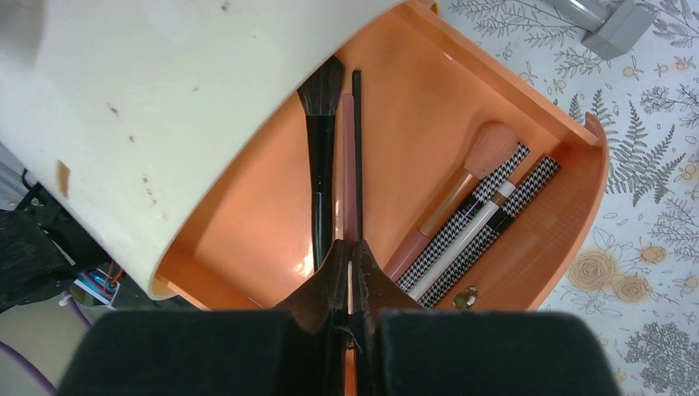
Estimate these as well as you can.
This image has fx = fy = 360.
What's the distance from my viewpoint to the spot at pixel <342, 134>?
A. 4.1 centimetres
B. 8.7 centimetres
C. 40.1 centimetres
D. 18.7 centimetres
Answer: D. 18.7 centimetres
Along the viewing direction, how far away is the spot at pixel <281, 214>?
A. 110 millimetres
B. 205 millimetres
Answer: B. 205 millimetres
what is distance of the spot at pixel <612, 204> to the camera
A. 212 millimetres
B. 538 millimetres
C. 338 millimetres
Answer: C. 338 millimetres
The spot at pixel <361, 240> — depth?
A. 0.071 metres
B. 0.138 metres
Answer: B. 0.138 metres
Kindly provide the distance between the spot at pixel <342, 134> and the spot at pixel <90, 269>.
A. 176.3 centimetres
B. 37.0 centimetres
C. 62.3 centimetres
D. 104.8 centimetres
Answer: B. 37.0 centimetres
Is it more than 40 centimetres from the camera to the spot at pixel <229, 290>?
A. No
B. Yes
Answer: A. No
